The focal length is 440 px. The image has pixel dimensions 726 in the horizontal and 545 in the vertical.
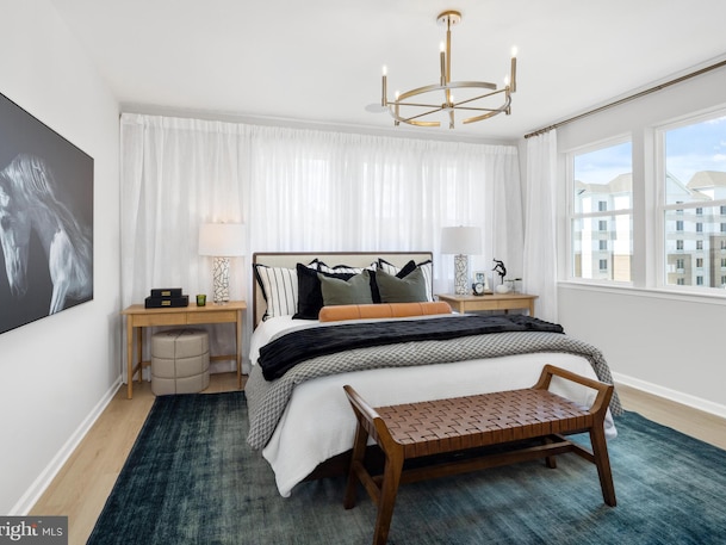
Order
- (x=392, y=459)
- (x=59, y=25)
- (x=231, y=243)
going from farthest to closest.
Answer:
(x=231, y=243) → (x=59, y=25) → (x=392, y=459)

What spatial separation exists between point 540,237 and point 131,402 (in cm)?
421

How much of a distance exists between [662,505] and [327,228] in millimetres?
3434

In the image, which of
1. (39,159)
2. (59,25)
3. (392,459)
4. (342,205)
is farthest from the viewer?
(342,205)

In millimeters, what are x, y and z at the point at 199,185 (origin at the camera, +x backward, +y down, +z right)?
(-4213, -829, -1557)

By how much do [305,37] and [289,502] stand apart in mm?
2696

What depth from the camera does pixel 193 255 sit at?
166 inches

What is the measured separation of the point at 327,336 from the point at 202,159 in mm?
2582

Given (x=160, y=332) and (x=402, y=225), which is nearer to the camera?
(x=160, y=332)

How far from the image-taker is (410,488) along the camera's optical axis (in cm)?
220

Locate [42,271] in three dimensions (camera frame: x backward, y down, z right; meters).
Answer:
(-2.11, -0.01, -1.53)

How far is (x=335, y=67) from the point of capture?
3.28 m

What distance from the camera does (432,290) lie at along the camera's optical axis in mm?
4683

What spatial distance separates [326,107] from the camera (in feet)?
13.6

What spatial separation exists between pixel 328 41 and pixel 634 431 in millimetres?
3227

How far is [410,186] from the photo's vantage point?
15.9ft

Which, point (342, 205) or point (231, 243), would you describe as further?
point (342, 205)

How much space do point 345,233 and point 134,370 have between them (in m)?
2.38

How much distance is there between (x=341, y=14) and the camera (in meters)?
2.56

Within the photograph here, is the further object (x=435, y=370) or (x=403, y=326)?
(x=403, y=326)

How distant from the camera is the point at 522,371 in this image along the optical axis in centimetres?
246

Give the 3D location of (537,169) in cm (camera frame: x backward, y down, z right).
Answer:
(-483, -112, 190)

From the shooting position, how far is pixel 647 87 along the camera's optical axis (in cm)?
366
